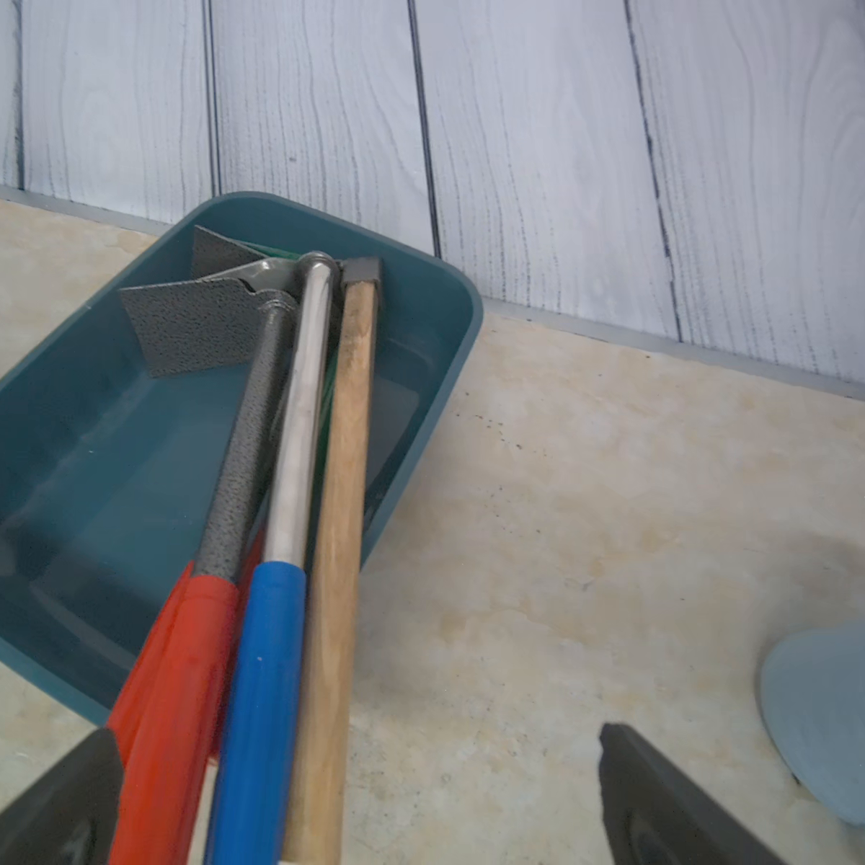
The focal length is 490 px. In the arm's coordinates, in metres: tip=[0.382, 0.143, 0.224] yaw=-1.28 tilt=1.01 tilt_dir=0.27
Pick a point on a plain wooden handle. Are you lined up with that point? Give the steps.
Plain wooden handle: at (340, 487)
Spot straight below the gripper: (357, 760)
Offset right in the image ≈ -0.011 m
Offset up in the image ≈ 0.116 m
Image right, in the arm's axes = (cos(yaw), sin(yaw)) = (cos(-1.28), sin(-1.28)) = (0.287, -0.958)
Image up, in the arm's axes = (-sin(yaw), cos(yaw)) = (0.958, 0.287)
Move = offset right * image right + offset up * image up = -0.011 * (0.287, -0.958) + 0.116 * (0.958, 0.287) = (0.108, 0.044) m
Target = tip + move = (0.382, 0.143) + (0.108, 0.044) = (0.490, 0.187) m
Length of the move = sqrt(0.108^2 + 0.044^2) = 0.117 m
Lined up (within 0.02 m)? 0.117 >= 0.02, so no
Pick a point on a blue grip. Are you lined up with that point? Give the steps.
Blue grip: at (263, 675)
Spot straight below the gripper: (357, 760)
Offset right in the image ≈ -0.038 m
Offset up in the image ≈ 0.025 m
Image right, in the arm's axes = (cos(yaw), sin(yaw)) = (cos(-1.28), sin(-1.28)) = (0.287, -0.958)
Image up, in the arm's axes = (-sin(yaw), cos(yaw)) = (0.958, 0.287)
Move = offset right * image right + offset up * image up = -0.038 * (0.287, -0.958) + 0.025 * (0.958, 0.287) = (0.013, 0.044) m
Target = tip + move = (0.382, 0.143) + (0.013, 0.044) = (0.395, 0.187) m
Length of the move = sqrt(0.013^2 + 0.044^2) = 0.046 m
Lined up (within 0.02 m)? 0.046 >= 0.02, so no
